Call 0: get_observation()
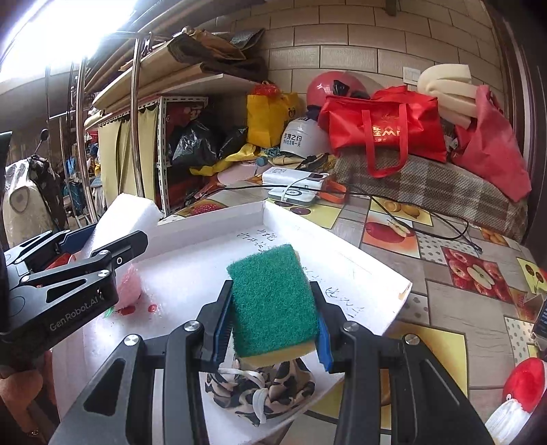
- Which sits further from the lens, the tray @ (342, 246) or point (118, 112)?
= point (118, 112)
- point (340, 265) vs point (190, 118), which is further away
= point (190, 118)
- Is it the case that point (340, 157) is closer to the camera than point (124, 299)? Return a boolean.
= false
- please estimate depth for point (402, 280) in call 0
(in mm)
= 171
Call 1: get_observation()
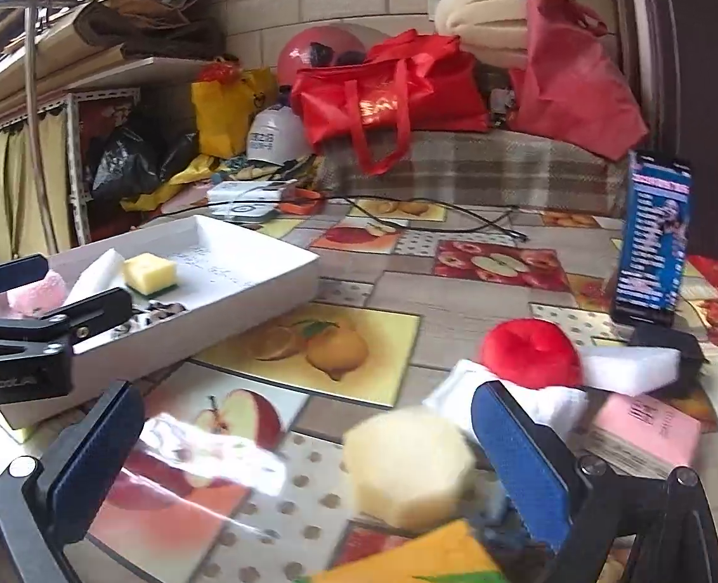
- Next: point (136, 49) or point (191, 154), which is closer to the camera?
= point (136, 49)
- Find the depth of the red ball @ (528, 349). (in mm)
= 220
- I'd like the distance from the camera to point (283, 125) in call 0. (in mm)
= 763
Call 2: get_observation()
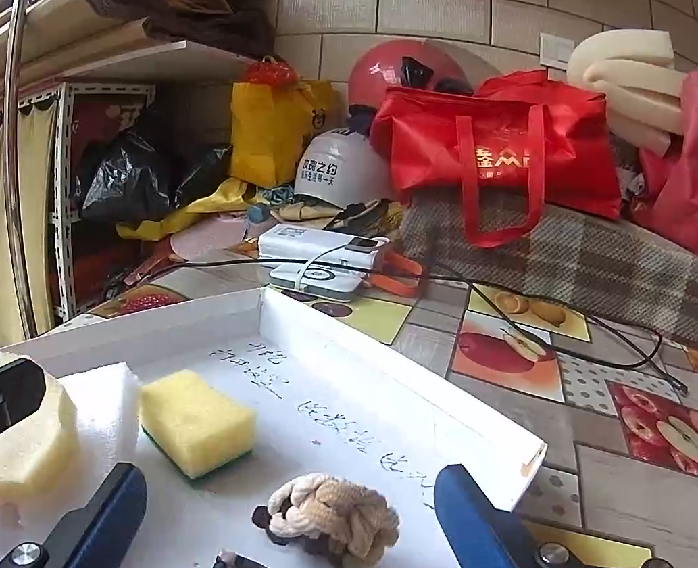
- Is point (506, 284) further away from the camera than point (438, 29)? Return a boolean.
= false
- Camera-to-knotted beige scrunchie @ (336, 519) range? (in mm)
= 129
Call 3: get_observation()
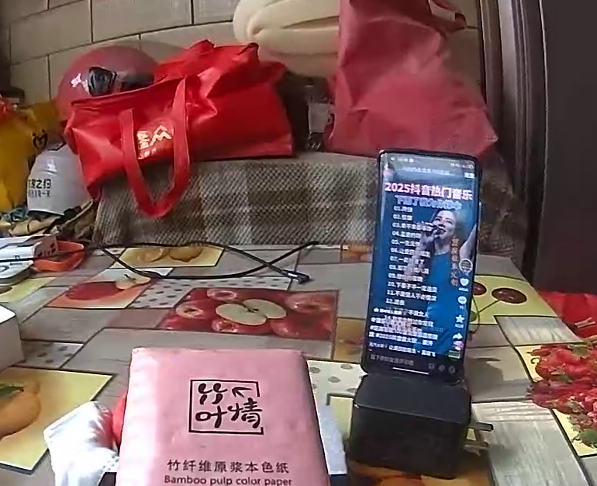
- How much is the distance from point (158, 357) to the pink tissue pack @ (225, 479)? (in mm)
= 39
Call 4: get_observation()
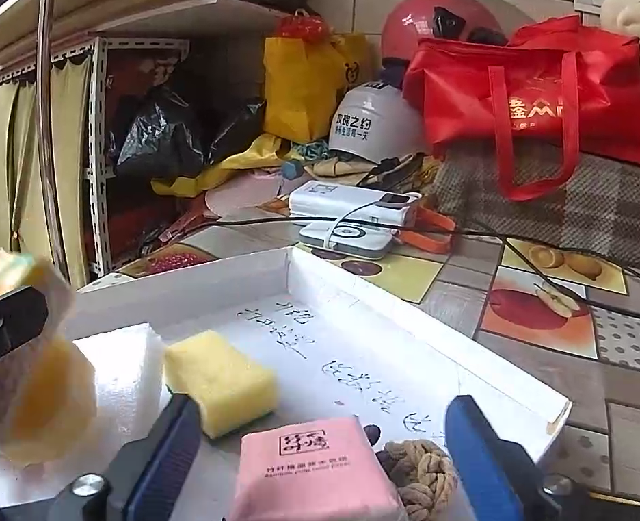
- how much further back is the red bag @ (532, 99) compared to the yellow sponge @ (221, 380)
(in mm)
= 322
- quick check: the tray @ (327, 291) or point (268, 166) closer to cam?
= tray @ (327, 291)
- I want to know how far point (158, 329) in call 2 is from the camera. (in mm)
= 275
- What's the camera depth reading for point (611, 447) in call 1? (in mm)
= 177
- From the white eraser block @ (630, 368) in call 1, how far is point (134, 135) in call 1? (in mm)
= 1230
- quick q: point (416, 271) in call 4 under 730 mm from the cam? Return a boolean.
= true
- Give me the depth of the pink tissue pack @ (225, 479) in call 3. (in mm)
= 91
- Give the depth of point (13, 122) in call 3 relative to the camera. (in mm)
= 939
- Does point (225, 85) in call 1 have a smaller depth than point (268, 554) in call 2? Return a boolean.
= false
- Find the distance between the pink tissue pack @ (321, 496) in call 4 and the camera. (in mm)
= 106
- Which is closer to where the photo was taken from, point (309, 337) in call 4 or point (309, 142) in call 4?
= point (309, 337) in call 4
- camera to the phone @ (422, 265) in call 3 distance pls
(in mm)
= 323
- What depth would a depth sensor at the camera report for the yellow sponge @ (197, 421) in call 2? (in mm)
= 181
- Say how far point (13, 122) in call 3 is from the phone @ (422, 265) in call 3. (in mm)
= 997
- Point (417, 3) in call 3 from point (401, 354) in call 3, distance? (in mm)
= 738
